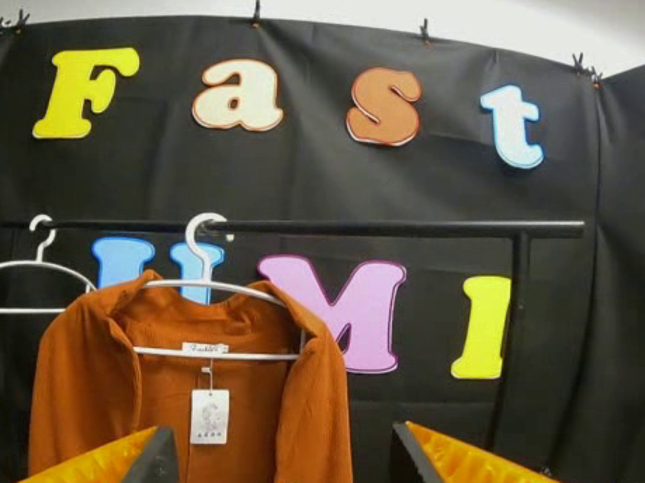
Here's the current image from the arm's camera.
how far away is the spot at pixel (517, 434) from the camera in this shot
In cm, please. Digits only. 104.5
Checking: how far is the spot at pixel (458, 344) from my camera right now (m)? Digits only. 1.045
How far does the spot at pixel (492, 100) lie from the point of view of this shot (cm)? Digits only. 118.6
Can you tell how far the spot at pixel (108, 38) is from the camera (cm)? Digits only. 105.5
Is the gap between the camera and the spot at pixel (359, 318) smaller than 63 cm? No.
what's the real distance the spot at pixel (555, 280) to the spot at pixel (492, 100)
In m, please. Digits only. 0.600
